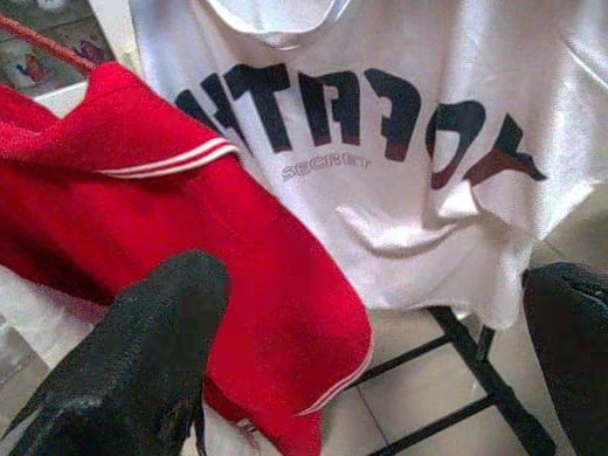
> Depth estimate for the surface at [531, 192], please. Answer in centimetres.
Close to 36.2 centimetres.
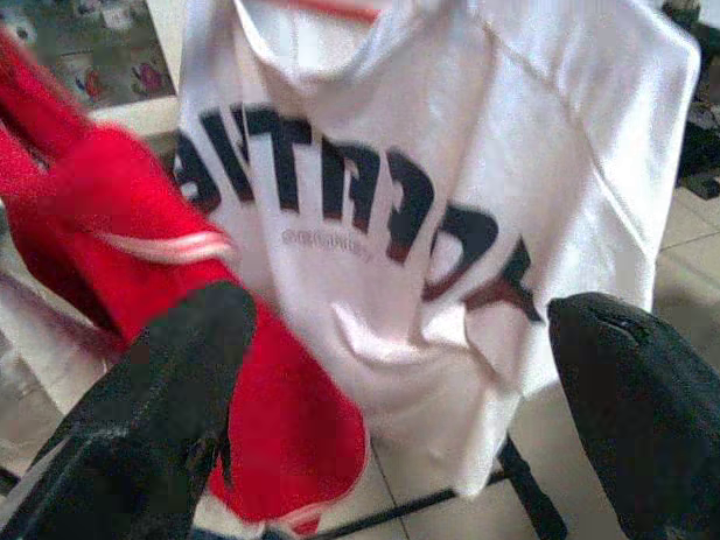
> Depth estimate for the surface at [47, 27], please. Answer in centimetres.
Close to 85.4 centimetres.
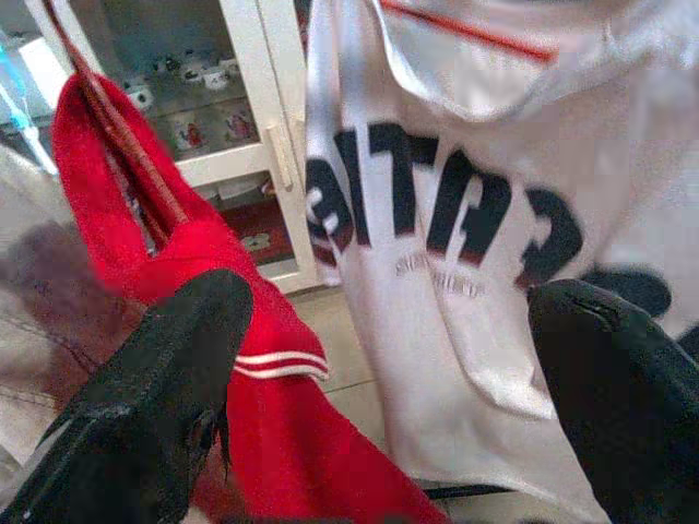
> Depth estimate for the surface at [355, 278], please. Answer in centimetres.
Close to 47.9 centimetres.
